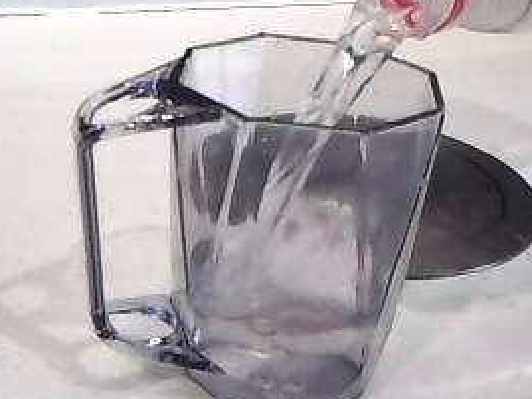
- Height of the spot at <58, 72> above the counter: 0 centimetres
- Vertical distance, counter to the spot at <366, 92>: 9 centimetres
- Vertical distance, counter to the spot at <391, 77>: 10 centimetres
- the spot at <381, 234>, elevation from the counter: 7 centimetres
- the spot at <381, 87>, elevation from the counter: 9 centimetres
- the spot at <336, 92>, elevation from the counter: 9 centimetres
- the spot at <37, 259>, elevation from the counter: 0 centimetres
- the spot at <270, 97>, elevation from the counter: 9 centimetres
